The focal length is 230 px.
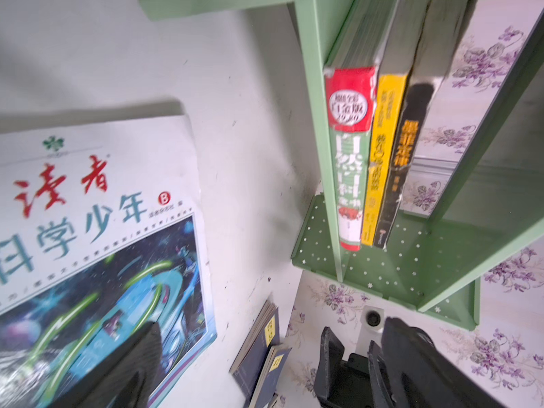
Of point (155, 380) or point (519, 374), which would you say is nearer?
point (155, 380)

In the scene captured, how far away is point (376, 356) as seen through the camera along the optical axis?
0.255 metres

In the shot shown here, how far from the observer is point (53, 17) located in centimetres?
12.0

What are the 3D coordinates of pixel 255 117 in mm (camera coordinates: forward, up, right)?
(302, 107, -22)

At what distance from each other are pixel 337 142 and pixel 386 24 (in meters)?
0.068

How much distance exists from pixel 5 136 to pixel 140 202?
7.7 centimetres

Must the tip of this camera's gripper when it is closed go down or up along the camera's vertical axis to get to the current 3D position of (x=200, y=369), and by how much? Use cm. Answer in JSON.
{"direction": "down", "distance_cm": 15.4}

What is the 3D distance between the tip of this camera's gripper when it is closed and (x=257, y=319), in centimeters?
38.0

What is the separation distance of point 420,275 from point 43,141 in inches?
22.55

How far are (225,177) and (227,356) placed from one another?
27.5 centimetres

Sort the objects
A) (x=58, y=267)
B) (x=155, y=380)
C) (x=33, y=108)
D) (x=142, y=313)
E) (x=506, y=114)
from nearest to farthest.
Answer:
(x=33, y=108) → (x=58, y=267) → (x=142, y=313) → (x=155, y=380) → (x=506, y=114)

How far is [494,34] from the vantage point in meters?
0.331

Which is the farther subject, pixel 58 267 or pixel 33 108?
pixel 58 267

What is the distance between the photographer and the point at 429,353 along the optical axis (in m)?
0.072

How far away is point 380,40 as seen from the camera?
0.403 ft

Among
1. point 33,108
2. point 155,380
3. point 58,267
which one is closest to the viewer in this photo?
point 33,108

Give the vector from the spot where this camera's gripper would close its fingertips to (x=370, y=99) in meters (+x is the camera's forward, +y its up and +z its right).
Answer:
(0.037, 0.106, 0.057)

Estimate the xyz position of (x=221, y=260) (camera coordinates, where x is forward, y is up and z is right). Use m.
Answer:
(0.302, -0.069, -0.066)

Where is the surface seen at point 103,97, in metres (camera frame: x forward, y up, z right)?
(0.147, 0.064, -0.108)

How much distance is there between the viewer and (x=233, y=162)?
279 mm

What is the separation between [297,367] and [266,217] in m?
0.556

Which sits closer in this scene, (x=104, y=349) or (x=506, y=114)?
(x=104, y=349)

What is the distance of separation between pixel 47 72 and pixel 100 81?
2.6 cm

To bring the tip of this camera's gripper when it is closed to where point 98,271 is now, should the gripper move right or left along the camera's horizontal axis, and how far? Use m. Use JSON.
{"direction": "left", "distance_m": 0.122}

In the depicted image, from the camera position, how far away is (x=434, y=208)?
481 millimetres

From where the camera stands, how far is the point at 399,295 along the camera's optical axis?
45.9 centimetres

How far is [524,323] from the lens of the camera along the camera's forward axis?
54.5 cm
